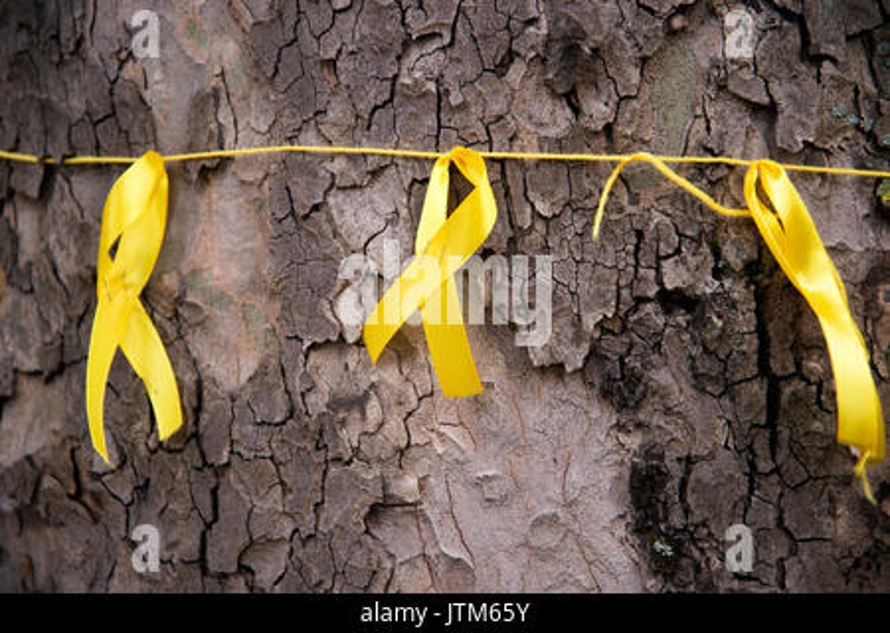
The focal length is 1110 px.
true length of the yellow ribbon loop near [123, 299]: 100 mm
the yellow ribbon loop near [123, 299] z distance from camera: 360 mm
